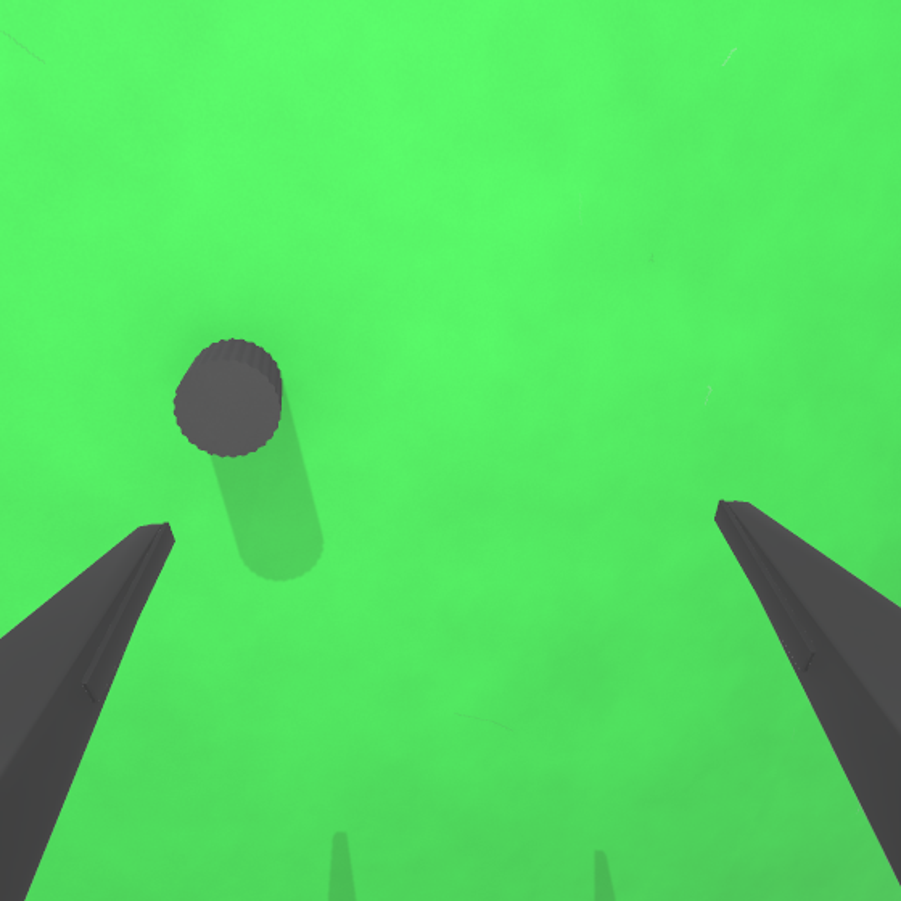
To center on the cap, the arm must translate left.
Checking point (575, 736) against point (359, 737), the one nearer my gripper is point (359, 737).
In the gripper's forward direction, the gap from the tips to the cap measures 6.1 centimeters.
The lateral offset of point (583, 172) from the gripper fingertips is 4.6 centimeters right.
The picture puts point (583, 172) at a depth of 19.8 centimeters.
